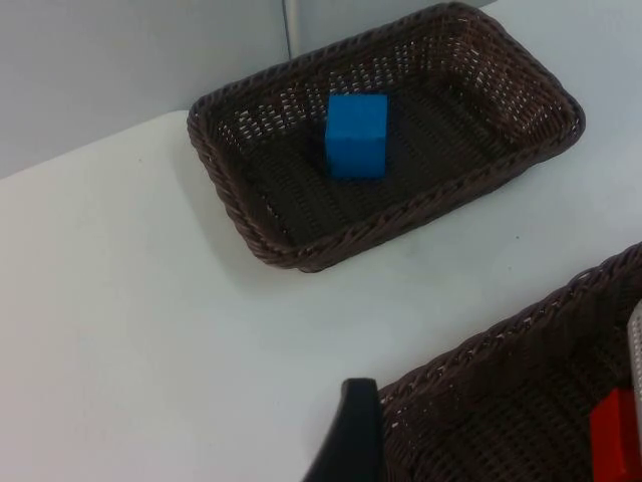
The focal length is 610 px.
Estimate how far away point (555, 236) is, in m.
0.517
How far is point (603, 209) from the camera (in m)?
0.529
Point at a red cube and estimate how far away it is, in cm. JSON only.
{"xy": [614, 446], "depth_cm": 36.2}
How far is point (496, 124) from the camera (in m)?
0.562
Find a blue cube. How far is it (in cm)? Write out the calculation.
Position in the image: (356, 136)
Edges: (356, 93), (356, 178)
Apparent span = 178 - 93 = 85 px
Actual span: about 7.0 cm
Depth = focal length * actual span / apparent span = 610 * 7.0 / 85 = 50.2 cm
